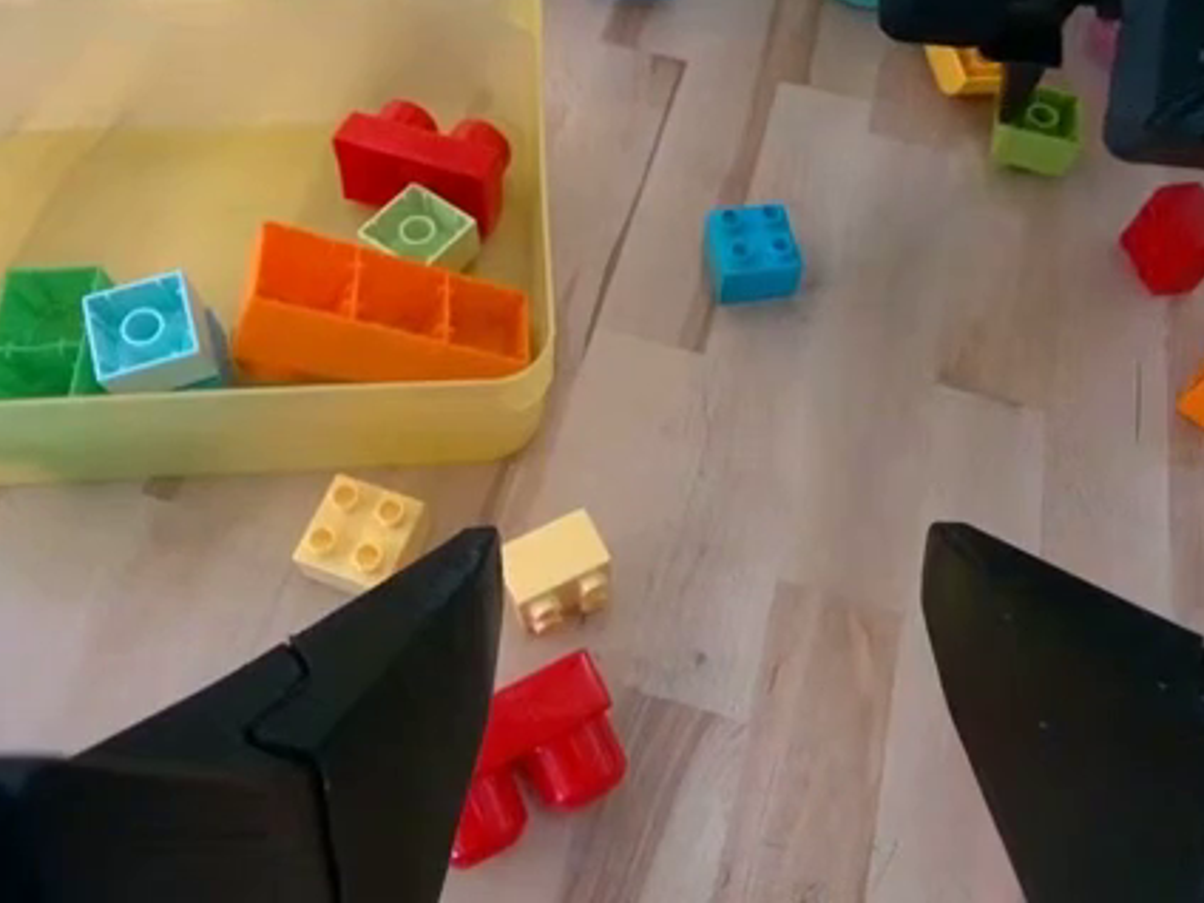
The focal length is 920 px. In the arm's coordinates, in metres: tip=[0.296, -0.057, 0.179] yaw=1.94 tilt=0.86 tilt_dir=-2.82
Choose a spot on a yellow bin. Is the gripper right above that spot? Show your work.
Yellow bin: at (72, 120)
Where the gripper would land: (636, 773)
Error right in the picture ≈ -0.244 m
Error up in the picture ≈ 0.259 m
Picture right, in the arm's axes = (cos(yaw), sin(yaw)) = (cos(1.94), sin(1.94)) = (-0.361, 0.933)
Picture up, in the arm's axes = (-sin(yaw), cos(yaw)) = (-0.933, -0.361)
Move = error right × picture right + error up × picture up = -0.244 × (-0.361, 0.933) + 0.259 × (-0.933, -0.361) = (-0.154, -0.321) m
Goal = tip + move = (0.296, -0.057) + (-0.154, -0.321) = (0.142, -0.378) m
Distance to move = √((-0.154)² + (-0.321)²) = 0.356 m
Lined up (within 0.02 m)? 0.356 ≥ 0.02, so no
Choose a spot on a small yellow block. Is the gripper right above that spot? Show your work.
Small yellow block: at (557, 560)
Where the gripper would land: (636, 773)
Error right in the picture ≈ -0.026 m
Error up in the picture ≈ 0.056 m
Picture right, in the arm's axes = (cos(yaw), sin(yaw)) = (cos(1.94), sin(1.94)) = (-0.361, 0.933)
Picture up, in the arm's axes = (-sin(yaw), cos(yaw)) = (-0.933, -0.361)
Move = error right × picture right + error up × picture up = -0.026 × (-0.361, 0.933) + 0.056 × (-0.933, -0.361) = (-0.043, -0.044) m
Goal = tip + move = (0.296, -0.057) + (-0.043, -0.044) = (0.253, -0.101) m
Distance to move = √((-0.043)² + (-0.044)²) = 0.062 m
Lined up (within 0.02 m)? 0.062 ≥ 0.02, so no
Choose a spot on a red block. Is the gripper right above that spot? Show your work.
Red block: at (393, 151)
Where the gripper would land: (636, 773)
Error right in the picture ≈ -0.096 m
Error up in the picture ≈ 0.217 m
Picture right, in the arm's axes = (cos(yaw), sin(yaw)) = (cos(1.94), sin(1.94)) = (-0.361, 0.933)
Picture up, in the arm's axes = (-sin(yaw), cos(yaw)) = (-0.933, -0.361)
Move = error right × picture right + error up × picture up = -0.096 × (-0.361, 0.933) + 0.217 × (-0.933, -0.361) = (-0.168, -0.168) m
Goal = tip + move = (0.296, -0.057) + (-0.168, -0.168) = (0.128, -0.225) m
Distance to move = √((-0.168)² + (-0.168)²) = 0.238 m
Lined up (within 0.02 m)? 0.238 ≥ 0.02, so no
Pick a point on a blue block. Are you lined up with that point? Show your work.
Blue block: at (753, 254)
Where the gripper would land: (636, 773)
Error right in the picture ≈ 0.044 m
Error up in the picture ≈ 0.185 m
Picture right, in the arm's axes = (cos(yaw), sin(yaw)) = (cos(1.94), sin(1.94)) = (-0.361, 0.933)
Picture up, in the arm's axes = (-sin(yaw), cos(yaw)) = (-0.933, -0.361)
Move = error right × picture right + error up × picture up = 0.044 × (-0.361, 0.933) + 0.185 × (-0.933, -0.361) = (-0.188, -0.026) m
Goal = tip + move = (0.296, -0.057) + (-0.188, -0.026) = (0.108, -0.083) m
Distance to move = √((-0.188)² + (-0.026)²) = 0.190 m
Lined up (within 0.02 m)? 0.190 ≥ 0.02, so no
